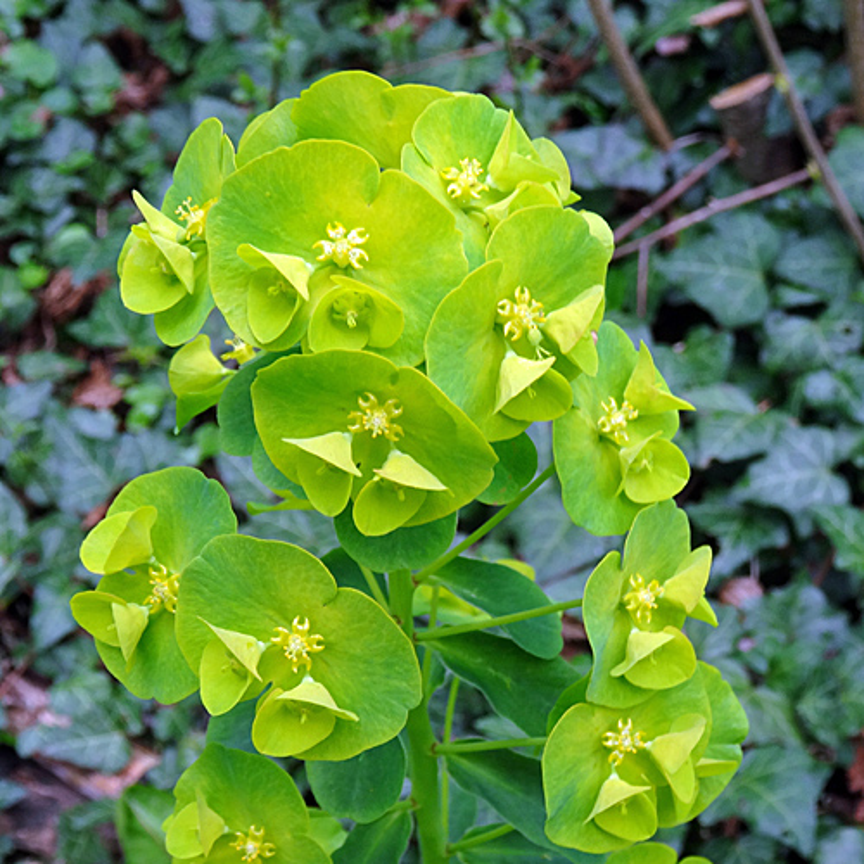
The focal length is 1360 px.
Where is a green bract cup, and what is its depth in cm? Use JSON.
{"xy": [330, 251], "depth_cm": 12.3}
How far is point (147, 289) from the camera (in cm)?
13.2
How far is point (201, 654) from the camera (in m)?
0.126
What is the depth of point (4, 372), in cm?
29.1
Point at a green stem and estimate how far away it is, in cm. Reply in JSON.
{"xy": [495, 621], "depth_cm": 13.9}
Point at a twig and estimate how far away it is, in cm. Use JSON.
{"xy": [714, 211], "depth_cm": 27.2}
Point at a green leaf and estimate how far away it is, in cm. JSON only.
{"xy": [360, 783], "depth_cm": 13.9}
